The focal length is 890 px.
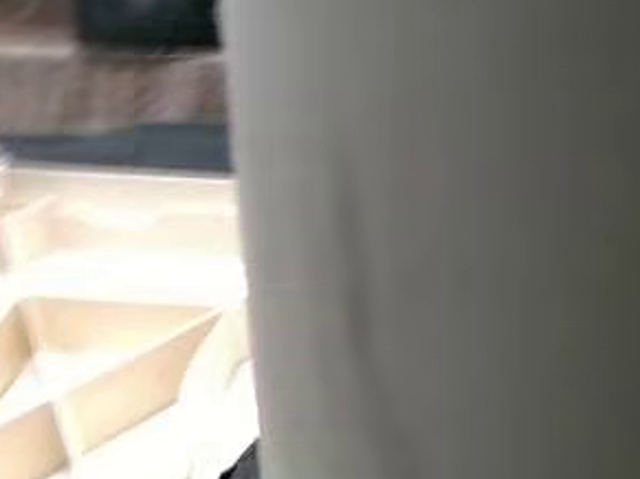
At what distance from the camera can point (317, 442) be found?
0.187 feet

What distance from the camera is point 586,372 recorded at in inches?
1.88

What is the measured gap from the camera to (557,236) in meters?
0.05

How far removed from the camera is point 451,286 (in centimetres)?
4.9

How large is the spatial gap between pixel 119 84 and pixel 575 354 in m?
1.02

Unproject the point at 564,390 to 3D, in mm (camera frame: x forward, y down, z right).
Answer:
(48, 8, 14)

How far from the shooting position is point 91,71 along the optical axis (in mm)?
1023

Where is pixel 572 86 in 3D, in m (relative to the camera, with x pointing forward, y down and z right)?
(0.045, -0.008, 0.013)

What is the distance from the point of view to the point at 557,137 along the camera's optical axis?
0.150 ft

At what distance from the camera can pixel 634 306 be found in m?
0.05

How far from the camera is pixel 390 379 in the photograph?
0.05 meters

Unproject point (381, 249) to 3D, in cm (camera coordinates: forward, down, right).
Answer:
(5.0, 0.1, 0.4)

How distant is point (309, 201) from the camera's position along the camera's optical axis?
5.2 cm

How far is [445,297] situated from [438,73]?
0.48 inches
